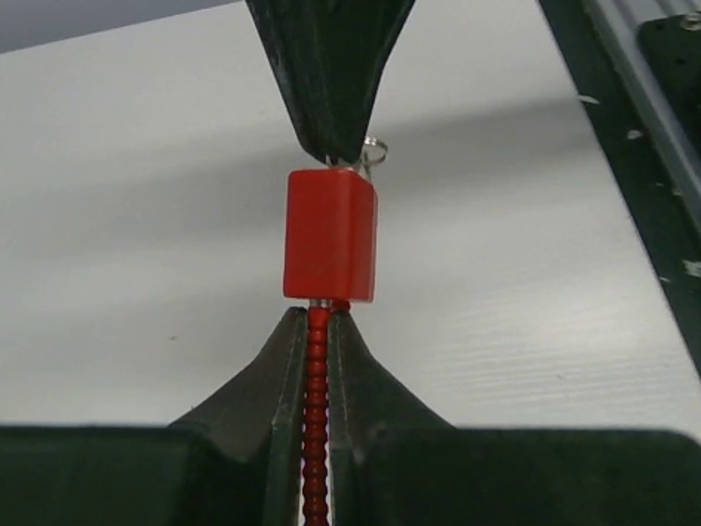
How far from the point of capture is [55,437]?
0.033 m

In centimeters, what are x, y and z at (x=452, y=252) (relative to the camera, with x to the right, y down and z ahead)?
(6.4, -0.7, 36.5)

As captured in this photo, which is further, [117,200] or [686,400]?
[117,200]

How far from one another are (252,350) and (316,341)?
0.771 feet

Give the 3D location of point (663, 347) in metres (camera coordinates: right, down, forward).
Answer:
(0.167, 0.045, 0.313)

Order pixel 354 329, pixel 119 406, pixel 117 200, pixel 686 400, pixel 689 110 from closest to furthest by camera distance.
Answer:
pixel 354 329 → pixel 686 400 → pixel 119 406 → pixel 689 110 → pixel 117 200

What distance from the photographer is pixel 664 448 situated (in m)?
0.035

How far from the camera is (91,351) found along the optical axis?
0.370 meters

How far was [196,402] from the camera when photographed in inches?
13.38

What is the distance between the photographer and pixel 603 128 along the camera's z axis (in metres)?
0.417

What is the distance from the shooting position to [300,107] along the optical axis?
138 millimetres

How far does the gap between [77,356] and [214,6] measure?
0.373 meters

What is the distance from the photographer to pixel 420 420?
80 mm

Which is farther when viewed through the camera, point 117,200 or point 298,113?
point 117,200

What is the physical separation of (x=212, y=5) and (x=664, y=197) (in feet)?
1.617

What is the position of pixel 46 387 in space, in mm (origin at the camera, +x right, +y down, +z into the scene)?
(-195, 80, 362)

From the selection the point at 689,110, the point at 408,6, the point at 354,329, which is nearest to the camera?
the point at 354,329

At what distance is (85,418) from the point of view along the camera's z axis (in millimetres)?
346

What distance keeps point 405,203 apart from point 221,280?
13.4 cm

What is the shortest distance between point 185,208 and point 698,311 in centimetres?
34.1

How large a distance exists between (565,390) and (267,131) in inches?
11.30

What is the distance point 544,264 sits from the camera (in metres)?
0.350

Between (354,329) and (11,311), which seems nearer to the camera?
(354,329)
